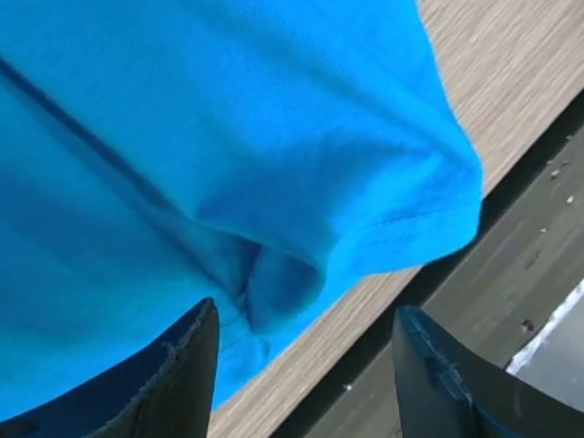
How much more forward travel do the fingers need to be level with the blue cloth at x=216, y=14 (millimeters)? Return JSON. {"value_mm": 30}
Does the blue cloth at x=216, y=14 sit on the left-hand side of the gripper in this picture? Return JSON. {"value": true}
